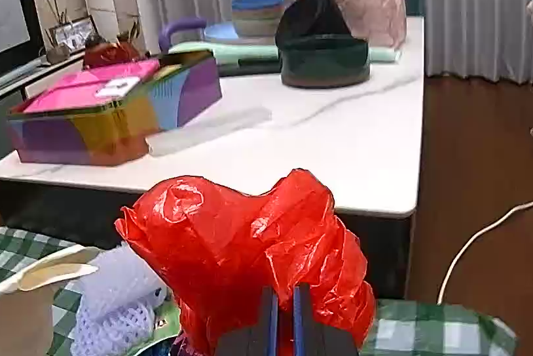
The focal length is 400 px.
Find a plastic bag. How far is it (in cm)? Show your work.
Position in the image: (257, 256)
Edges: (160, 277), (361, 248)
Apparent size = sqrt((361 - 160)^2 + (277 - 248)^2) = 203 px
Real size ≈ 6.9 cm
Depth = focal length * real size / apparent size = 400 * 6.9 / 203 = 13.6 cm
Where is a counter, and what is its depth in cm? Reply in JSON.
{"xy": [337, 137], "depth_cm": 42.5}
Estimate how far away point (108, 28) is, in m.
1.79
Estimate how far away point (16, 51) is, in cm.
136.2
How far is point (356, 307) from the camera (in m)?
0.13
